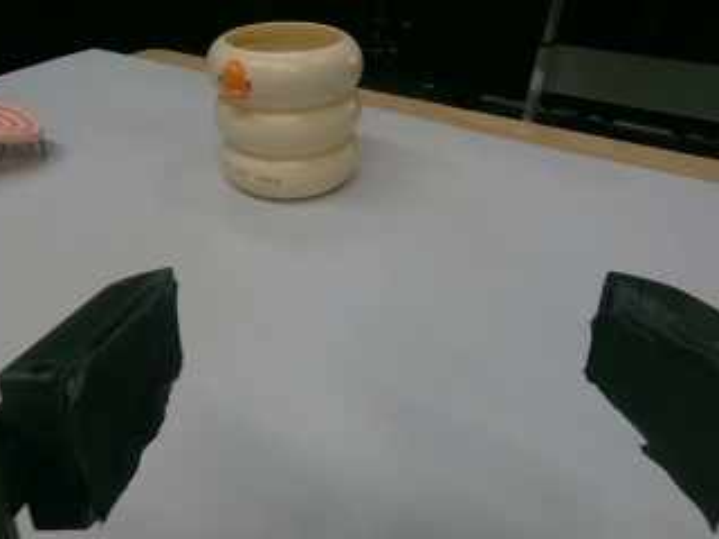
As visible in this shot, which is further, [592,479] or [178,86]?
[178,86]

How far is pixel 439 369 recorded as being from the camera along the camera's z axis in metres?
0.231

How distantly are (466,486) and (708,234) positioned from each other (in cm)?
25.2

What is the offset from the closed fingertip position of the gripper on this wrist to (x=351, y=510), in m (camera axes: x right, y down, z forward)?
(-0.006, 0.082, 0.065)

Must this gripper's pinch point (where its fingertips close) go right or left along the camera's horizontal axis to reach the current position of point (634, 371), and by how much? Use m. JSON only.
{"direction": "right", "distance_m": 0.043}

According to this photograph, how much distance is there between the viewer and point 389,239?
31.0 centimetres

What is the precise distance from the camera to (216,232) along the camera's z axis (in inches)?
12.23

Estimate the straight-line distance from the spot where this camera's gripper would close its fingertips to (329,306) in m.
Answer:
0.149

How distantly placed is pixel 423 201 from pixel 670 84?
5.051 ft

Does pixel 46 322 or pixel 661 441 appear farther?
pixel 46 322

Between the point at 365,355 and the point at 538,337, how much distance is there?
0.087 m

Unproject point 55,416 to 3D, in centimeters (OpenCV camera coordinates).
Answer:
(-3.8, 1.8, 5.9)

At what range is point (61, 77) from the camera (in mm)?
536

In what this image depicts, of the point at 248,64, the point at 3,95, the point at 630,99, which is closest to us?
the point at 248,64

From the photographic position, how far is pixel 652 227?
329 millimetres

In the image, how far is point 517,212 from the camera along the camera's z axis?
0.340 metres

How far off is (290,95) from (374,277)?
120mm

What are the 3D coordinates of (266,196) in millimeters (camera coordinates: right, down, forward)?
(-65, -51, 336)

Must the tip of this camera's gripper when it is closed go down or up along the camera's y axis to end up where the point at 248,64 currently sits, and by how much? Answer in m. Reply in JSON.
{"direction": "up", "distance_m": 0.127}

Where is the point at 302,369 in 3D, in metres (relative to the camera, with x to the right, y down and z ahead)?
(-0.027, 0.047, 0.227)

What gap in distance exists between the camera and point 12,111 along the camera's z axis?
0.381 meters

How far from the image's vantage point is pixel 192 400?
0.211m

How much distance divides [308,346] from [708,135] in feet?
6.548

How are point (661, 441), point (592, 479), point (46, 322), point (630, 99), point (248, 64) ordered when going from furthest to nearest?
point (630, 99) → point (248, 64) → point (46, 322) → point (592, 479) → point (661, 441)

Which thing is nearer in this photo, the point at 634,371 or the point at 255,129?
the point at 634,371

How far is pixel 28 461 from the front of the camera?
61mm

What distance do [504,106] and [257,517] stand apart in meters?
1.844
